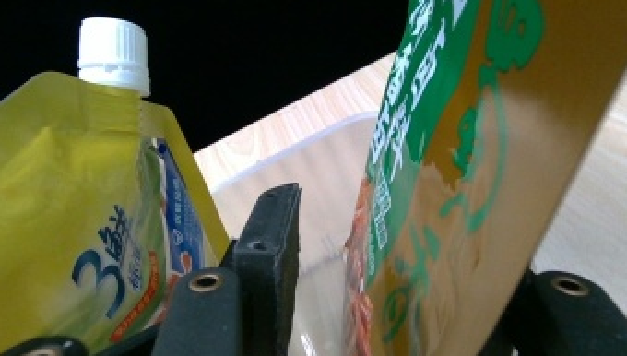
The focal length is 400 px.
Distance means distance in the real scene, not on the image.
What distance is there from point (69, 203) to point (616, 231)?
0.269m

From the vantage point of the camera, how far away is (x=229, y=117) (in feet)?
2.966

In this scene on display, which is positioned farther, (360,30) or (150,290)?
(360,30)

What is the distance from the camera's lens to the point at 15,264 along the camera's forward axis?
0.094 meters

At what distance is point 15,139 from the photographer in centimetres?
9.9

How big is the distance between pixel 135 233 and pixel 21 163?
1.72 inches

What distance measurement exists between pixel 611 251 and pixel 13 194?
0.271 m

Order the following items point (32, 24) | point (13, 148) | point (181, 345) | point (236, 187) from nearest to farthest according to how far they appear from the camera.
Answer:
point (181, 345) < point (13, 148) < point (236, 187) < point (32, 24)

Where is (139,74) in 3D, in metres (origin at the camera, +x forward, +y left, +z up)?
(0.134, 0.057, 0.034)

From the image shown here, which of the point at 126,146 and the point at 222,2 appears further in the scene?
the point at 222,2

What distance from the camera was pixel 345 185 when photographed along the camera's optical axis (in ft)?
0.837

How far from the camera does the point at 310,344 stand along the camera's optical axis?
0.244 meters

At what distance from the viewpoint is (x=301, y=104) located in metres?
0.426

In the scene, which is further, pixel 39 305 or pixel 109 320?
pixel 109 320

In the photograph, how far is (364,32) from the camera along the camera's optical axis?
86.5 cm

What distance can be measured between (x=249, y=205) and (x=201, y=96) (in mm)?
673

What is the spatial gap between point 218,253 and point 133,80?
100 millimetres

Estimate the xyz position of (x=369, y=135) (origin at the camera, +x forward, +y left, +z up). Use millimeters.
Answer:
(236, -33, 25)

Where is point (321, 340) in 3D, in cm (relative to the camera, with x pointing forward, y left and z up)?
(24.3, -0.5, -9.9)

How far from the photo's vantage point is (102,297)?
11.9cm

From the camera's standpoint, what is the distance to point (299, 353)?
24.2 centimetres

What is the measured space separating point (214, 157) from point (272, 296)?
0.355 metres

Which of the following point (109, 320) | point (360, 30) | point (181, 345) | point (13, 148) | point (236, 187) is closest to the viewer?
point (181, 345)
